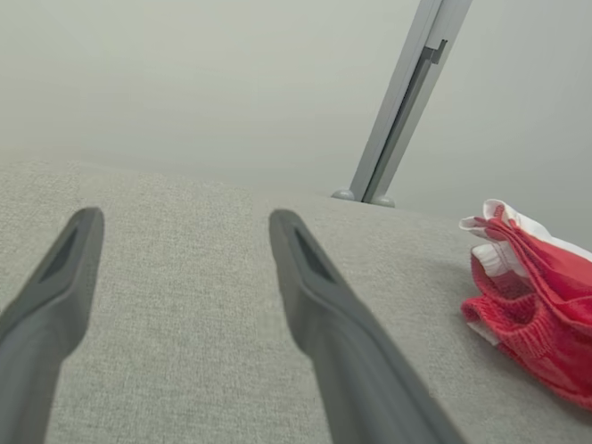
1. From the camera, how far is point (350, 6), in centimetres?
Its depth is about 63.3 cm.
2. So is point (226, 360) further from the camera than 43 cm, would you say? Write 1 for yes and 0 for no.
0
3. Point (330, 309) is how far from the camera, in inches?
That's 3.1 in.
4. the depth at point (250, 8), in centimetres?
About 60.9 cm from the camera.
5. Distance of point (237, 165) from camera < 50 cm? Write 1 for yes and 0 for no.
0
